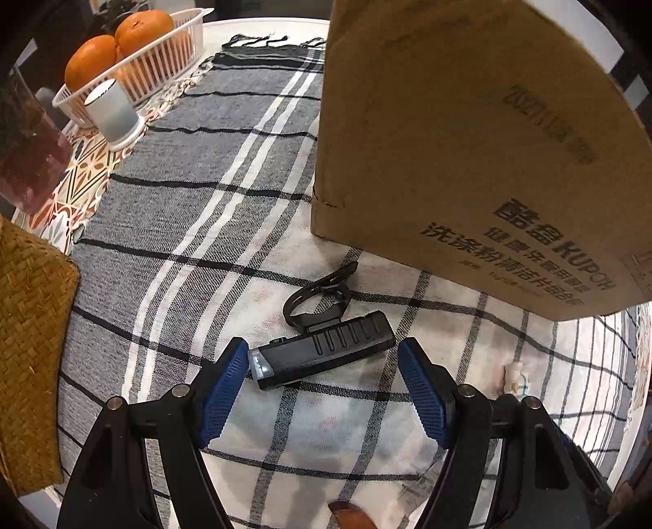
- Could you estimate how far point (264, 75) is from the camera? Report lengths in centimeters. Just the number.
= 20.3
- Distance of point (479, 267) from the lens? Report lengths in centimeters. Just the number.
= 11.7
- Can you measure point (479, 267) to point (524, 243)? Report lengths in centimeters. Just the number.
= 3.8
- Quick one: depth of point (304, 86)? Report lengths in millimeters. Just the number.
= 198
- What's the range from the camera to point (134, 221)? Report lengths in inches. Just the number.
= 5.9
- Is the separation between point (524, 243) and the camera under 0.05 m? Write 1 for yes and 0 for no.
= 0
